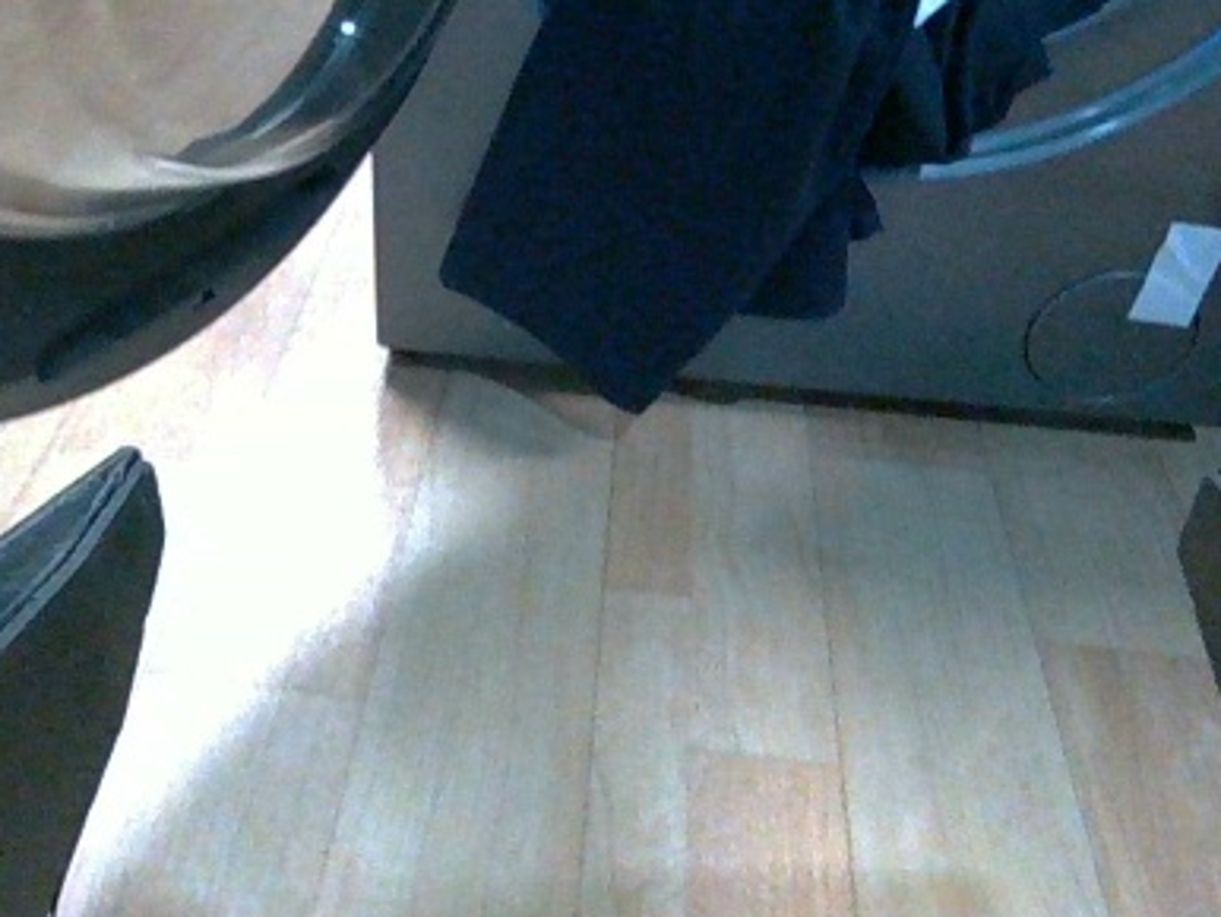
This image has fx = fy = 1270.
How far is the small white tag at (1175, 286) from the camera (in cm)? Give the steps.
Physical size ≈ 6.7 cm
Edge pixels: (1158, 323), (1204, 226)
Size in the image = √((1204 − 1158)² + (323 − 226)²) = 107 px
Distance from the camera = focal length × physical size ÷ size in the image = 1270 × 6.7 ÷ 107 = 79.5 cm
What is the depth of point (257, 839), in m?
0.65
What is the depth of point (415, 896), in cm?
63.3
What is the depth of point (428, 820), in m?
0.67
